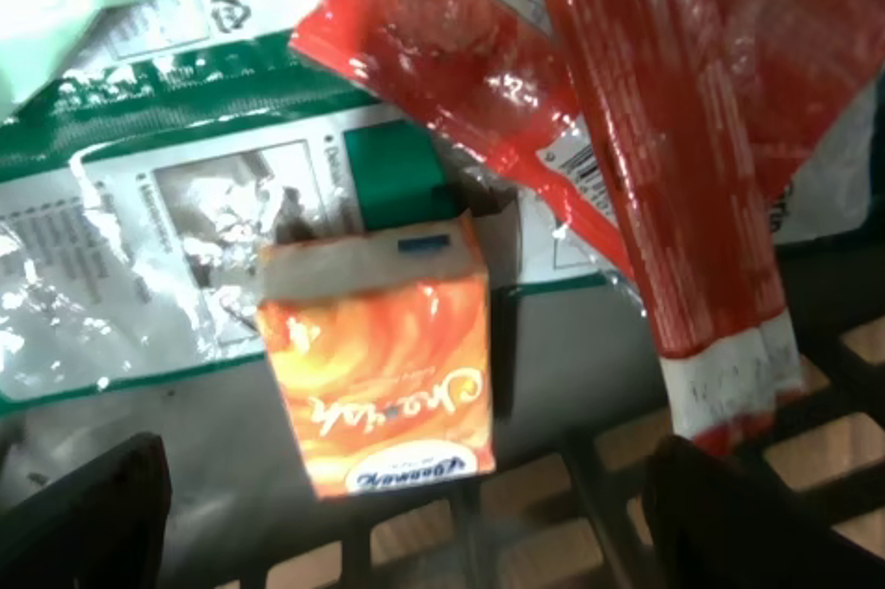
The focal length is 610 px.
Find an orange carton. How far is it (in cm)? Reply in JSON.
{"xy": [374, 307], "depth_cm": 12.8}
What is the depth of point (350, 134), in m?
0.143
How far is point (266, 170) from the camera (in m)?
0.146
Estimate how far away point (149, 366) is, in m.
0.166
